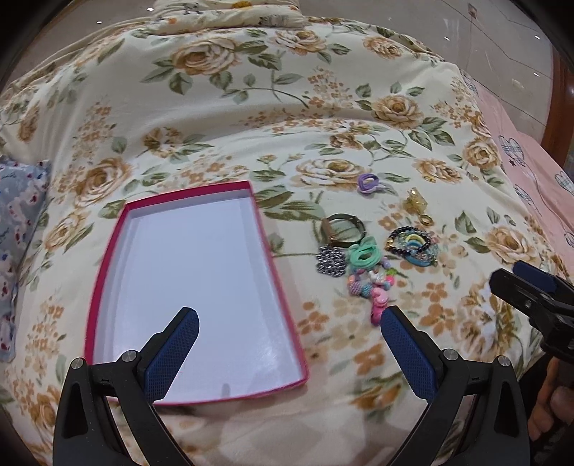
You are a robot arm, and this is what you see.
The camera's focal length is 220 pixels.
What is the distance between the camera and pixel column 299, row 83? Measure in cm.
47.2 centimeters
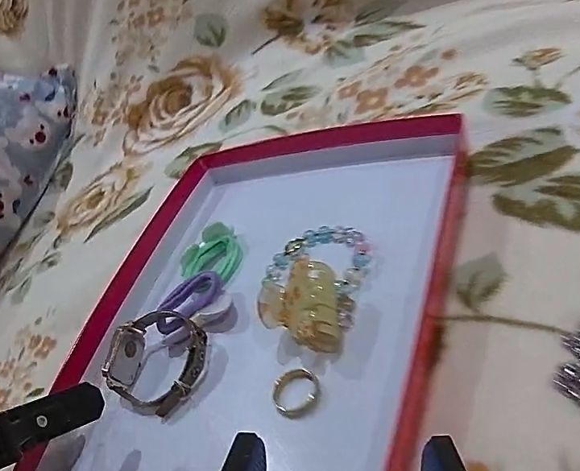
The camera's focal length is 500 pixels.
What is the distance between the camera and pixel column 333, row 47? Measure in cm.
51.1 centimeters
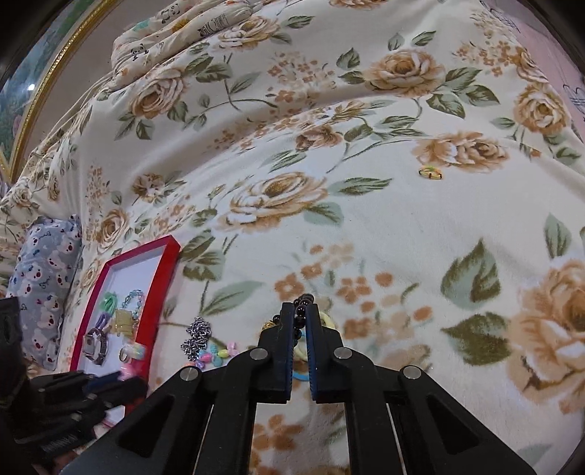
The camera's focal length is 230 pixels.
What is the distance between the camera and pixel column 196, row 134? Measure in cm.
45.6 centimeters
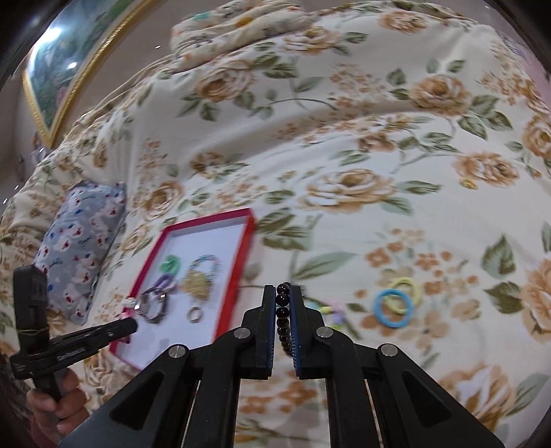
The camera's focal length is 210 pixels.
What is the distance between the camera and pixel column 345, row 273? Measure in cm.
23.2 centimeters
